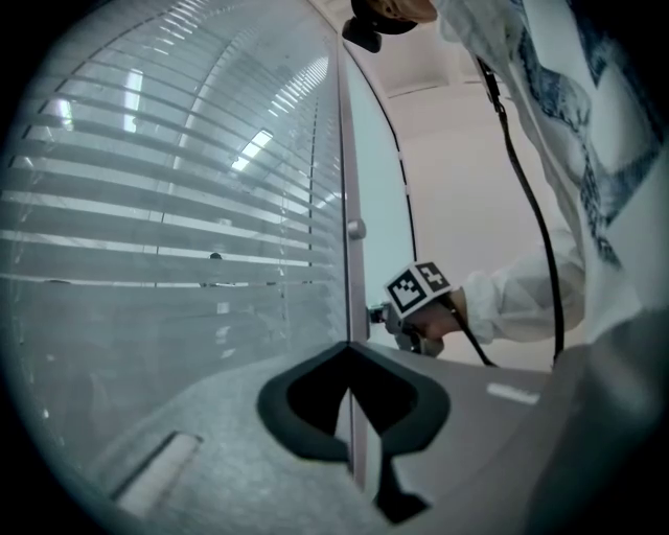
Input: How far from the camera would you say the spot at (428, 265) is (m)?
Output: 0.241
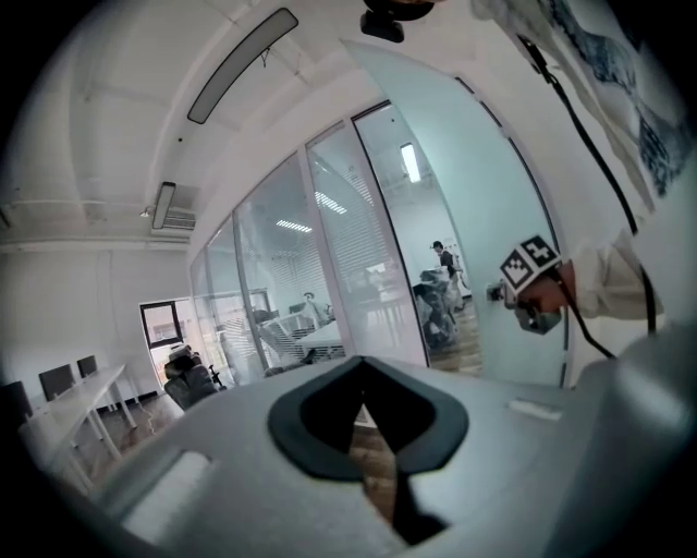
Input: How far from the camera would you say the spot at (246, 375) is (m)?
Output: 1.675
